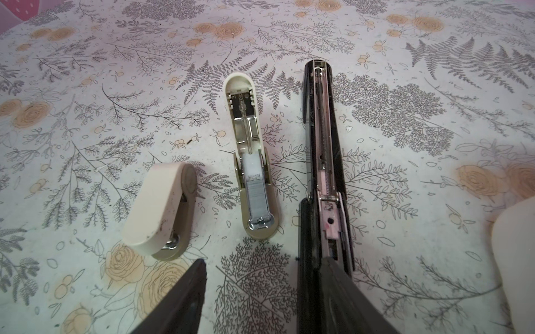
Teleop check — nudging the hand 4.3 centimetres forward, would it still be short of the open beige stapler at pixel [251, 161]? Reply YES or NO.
YES
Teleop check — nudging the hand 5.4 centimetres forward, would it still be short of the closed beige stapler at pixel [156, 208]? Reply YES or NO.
NO
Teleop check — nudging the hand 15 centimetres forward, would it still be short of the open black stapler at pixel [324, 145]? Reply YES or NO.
NO
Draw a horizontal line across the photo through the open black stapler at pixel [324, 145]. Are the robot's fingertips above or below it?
below
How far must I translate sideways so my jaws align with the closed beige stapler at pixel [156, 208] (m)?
left by 0.066
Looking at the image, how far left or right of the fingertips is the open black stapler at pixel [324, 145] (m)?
right by 0.048
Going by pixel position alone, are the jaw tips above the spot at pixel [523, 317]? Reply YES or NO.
YES
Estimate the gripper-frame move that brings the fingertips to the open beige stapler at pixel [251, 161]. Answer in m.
left by 0.008, up by 0.021, forward by 0.070
